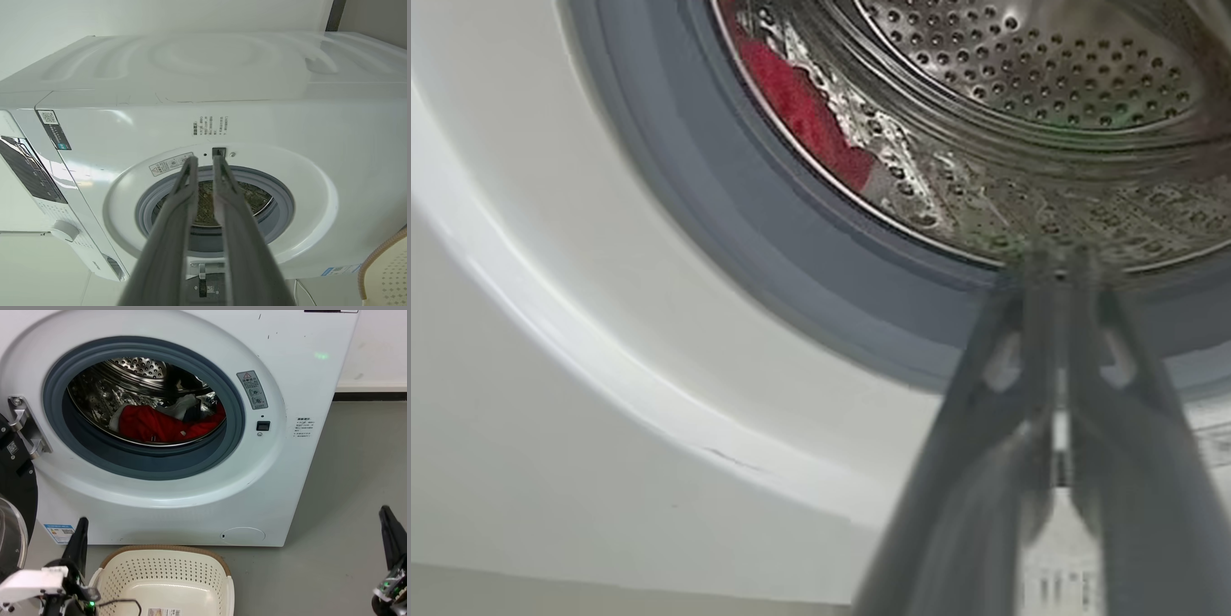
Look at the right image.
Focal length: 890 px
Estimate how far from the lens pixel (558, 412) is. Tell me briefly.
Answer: Roughly 18.0 inches.
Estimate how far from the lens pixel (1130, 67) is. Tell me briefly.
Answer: Roughly 27.3 inches.
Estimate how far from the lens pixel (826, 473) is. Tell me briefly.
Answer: Roughly 17.8 inches.
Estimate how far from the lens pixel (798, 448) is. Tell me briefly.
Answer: Roughly 17.8 inches.
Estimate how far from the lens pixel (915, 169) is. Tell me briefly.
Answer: Roughly 28.1 inches.
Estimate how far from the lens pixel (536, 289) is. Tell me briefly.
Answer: Roughly 16.8 inches.
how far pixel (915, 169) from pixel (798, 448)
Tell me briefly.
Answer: approx 12.8 inches
